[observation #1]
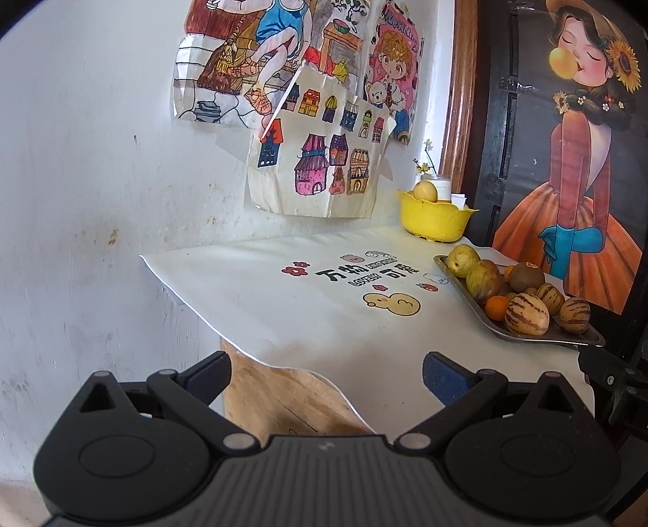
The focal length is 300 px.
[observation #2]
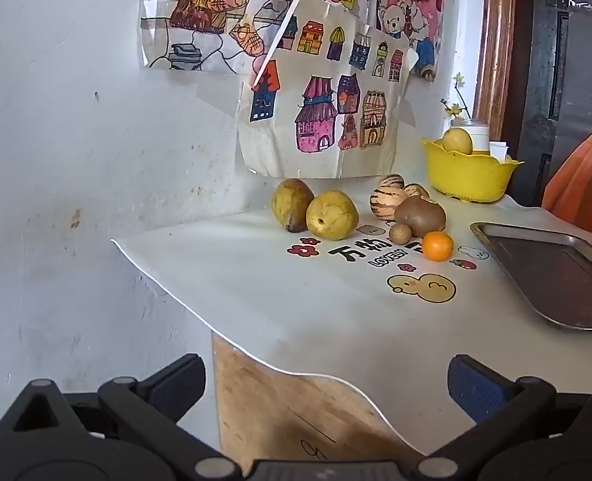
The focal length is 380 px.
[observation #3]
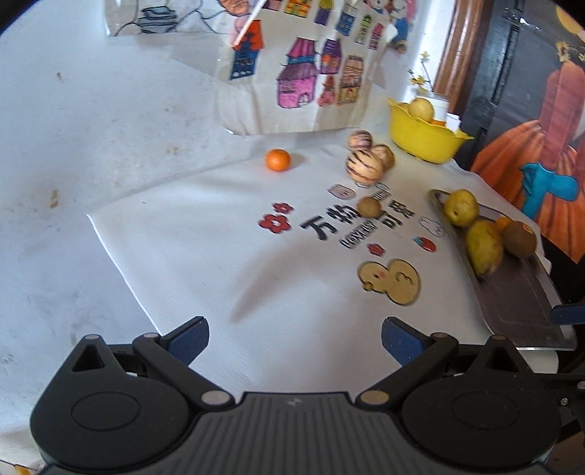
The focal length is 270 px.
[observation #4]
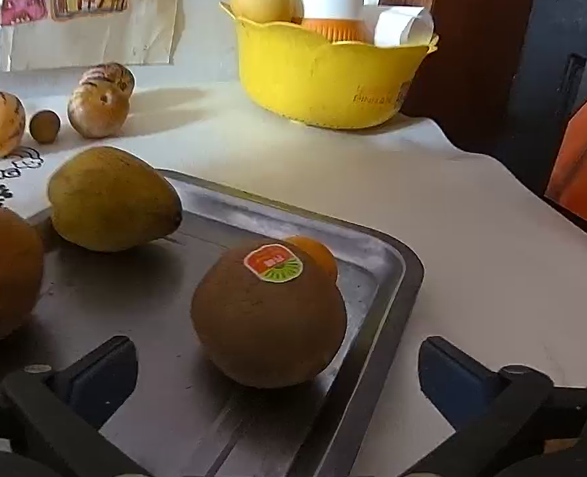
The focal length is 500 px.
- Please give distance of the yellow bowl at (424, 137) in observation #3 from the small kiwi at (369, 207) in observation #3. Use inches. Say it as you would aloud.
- thirteen inches
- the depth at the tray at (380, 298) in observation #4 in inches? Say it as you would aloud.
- ten inches
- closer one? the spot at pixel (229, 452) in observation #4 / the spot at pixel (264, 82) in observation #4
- the spot at pixel (229, 452) in observation #4
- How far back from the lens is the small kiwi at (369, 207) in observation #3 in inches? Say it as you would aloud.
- twelve inches
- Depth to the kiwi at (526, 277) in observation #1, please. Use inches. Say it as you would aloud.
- sixteen inches
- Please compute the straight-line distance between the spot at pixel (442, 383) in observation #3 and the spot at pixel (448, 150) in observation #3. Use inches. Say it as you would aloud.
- twenty-three inches
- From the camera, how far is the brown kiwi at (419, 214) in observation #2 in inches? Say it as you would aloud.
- seventeen inches
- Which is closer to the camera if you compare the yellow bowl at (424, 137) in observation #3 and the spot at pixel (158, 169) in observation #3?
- the spot at pixel (158, 169) in observation #3
